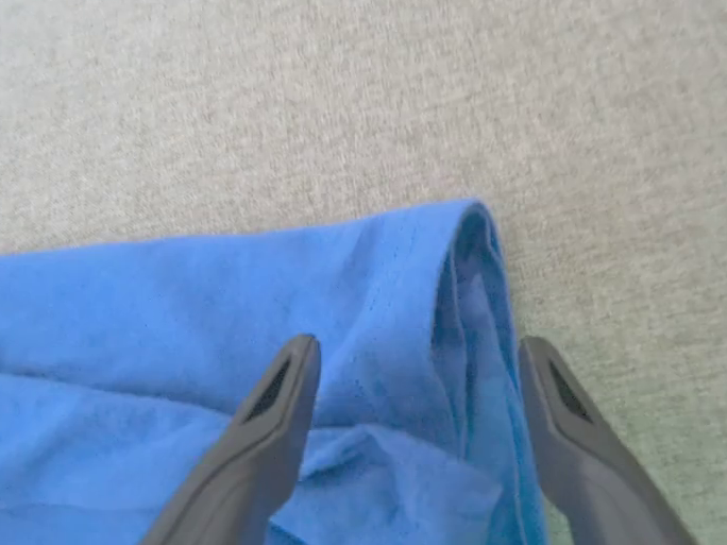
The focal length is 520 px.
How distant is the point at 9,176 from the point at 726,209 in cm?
24.0

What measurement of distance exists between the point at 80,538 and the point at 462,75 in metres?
0.17

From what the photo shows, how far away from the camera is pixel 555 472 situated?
0.08 meters

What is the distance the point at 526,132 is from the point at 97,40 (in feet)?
0.59

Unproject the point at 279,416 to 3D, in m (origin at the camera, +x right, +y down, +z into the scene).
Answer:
(-0.013, 0.023, 0.085)

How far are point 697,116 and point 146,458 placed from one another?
6.37 inches

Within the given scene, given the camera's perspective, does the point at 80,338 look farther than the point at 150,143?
No

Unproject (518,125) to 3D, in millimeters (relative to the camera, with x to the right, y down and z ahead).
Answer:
(41, -39, 137)

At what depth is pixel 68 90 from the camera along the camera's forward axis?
21.6 cm

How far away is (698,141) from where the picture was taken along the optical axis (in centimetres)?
11.9

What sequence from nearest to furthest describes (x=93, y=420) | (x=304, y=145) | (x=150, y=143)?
(x=93, y=420), (x=304, y=145), (x=150, y=143)

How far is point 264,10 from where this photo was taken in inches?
7.44

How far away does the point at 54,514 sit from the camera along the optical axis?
0.508 feet

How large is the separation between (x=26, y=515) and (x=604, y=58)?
0.682 feet

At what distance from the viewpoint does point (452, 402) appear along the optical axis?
114 mm

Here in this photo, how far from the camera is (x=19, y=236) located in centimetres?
19.7

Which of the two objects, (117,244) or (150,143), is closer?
(117,244)

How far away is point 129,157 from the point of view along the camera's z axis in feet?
0.62

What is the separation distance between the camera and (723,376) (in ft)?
0.35

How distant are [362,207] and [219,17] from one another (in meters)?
0.10

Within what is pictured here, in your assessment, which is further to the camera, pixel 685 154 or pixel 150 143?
pixel 150 143

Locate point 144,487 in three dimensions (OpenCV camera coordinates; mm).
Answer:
(-54, 54, 134)

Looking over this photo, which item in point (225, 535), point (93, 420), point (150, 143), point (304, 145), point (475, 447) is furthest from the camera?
point (150, 143)
